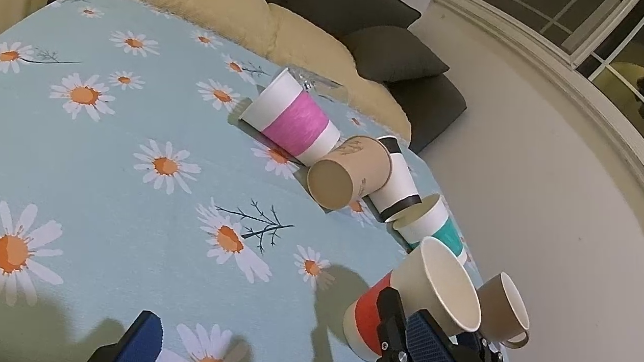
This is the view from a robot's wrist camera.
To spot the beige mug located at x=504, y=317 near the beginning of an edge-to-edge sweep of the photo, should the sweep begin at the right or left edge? Right
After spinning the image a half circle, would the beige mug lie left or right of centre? Left
